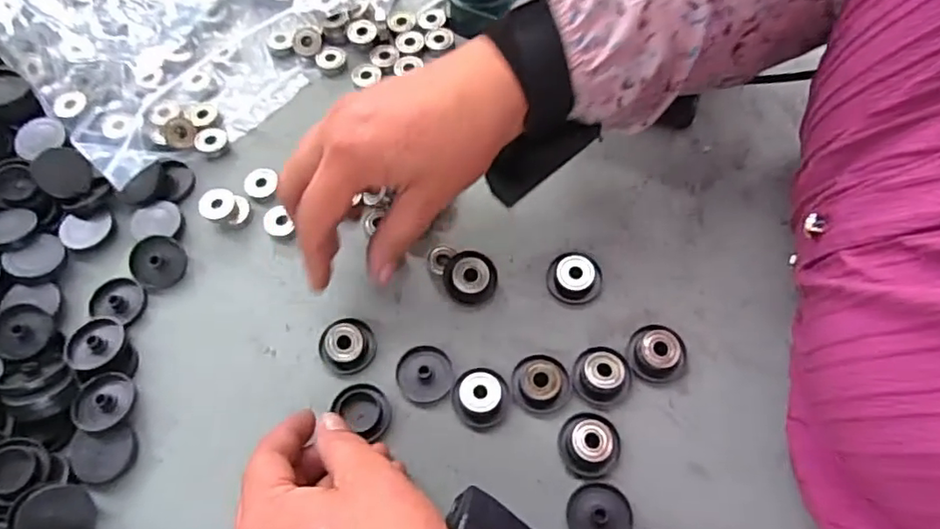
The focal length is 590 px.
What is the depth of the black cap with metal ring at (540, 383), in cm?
33.0
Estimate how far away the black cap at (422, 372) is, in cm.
33.9
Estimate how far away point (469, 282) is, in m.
0.349
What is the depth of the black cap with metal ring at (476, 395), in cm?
32.9
